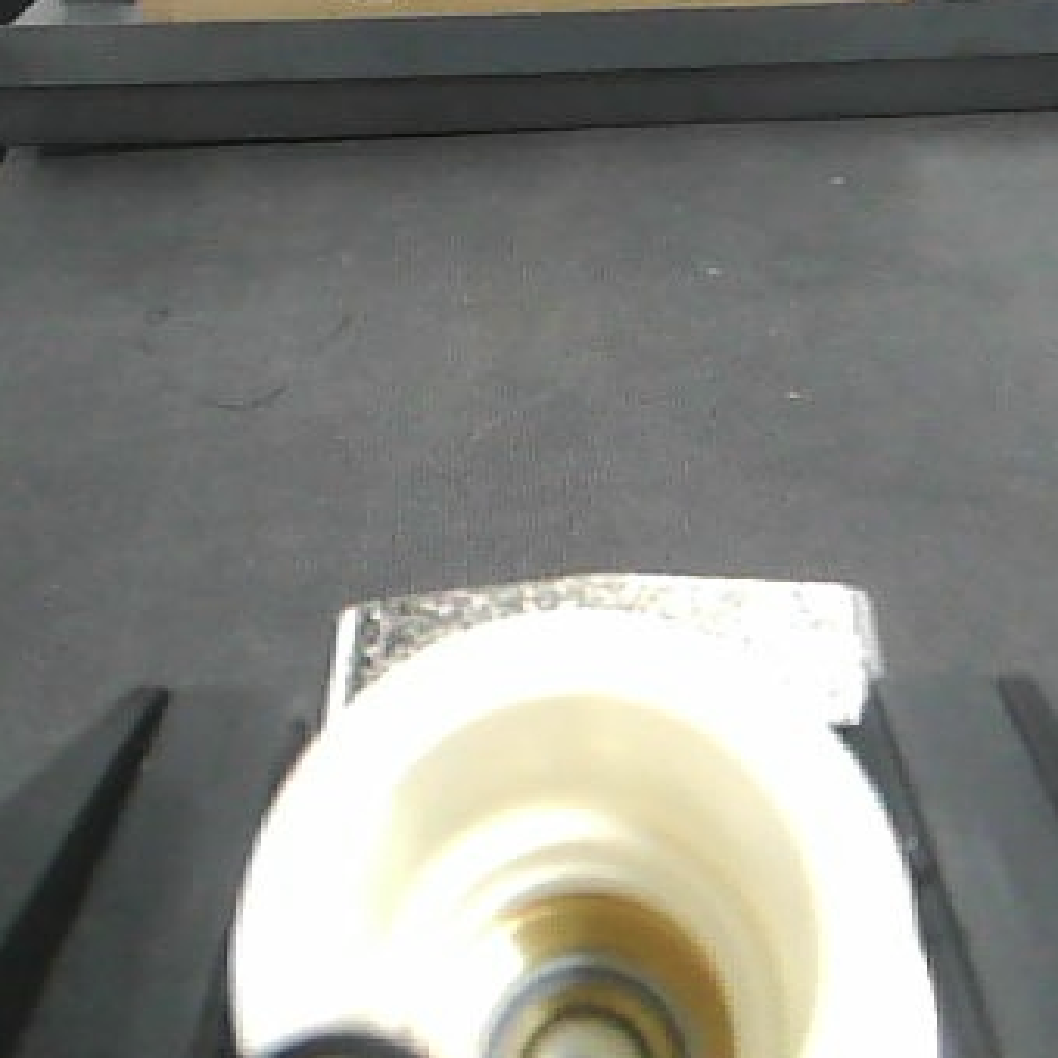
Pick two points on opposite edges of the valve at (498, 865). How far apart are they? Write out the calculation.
True size ≈ 3.9 cm
Edge pixels: (247, 865), (907, 865)
Size in pixels = 907 − 247 = 660 px
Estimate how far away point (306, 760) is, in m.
0.101
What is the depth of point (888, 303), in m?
0.795
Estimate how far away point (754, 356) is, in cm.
75.7
